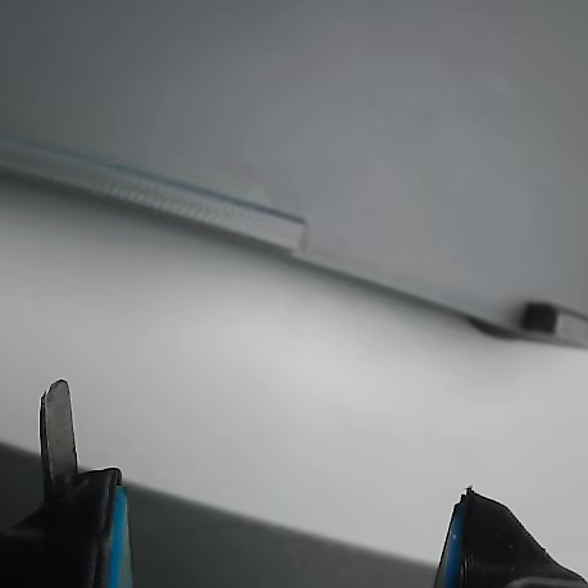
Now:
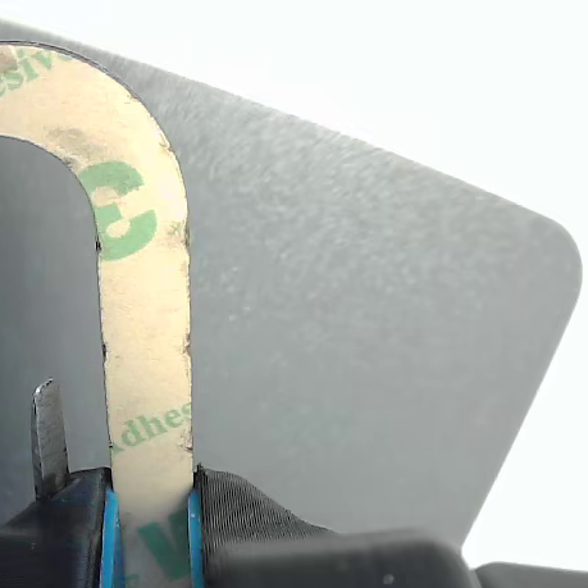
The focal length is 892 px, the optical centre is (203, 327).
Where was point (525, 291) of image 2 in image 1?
out of view
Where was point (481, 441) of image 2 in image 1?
out of view
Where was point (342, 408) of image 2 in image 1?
out of view
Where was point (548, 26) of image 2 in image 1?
[456, 449]
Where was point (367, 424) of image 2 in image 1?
out of view
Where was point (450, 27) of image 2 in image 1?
[378, 464]
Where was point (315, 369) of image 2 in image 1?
out of view
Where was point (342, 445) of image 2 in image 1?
out of view
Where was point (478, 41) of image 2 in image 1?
[399, 470]
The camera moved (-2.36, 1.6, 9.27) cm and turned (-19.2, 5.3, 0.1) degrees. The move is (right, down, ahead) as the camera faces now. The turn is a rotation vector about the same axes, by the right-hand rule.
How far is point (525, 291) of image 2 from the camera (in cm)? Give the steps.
Same point in image 1: out of view, so can't triangulate
Estimated depth: about 19.2 cm
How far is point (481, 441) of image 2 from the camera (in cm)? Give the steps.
Same point in image 1: out of view, so can't triangulate
Estimated depth: about 20.5 cm
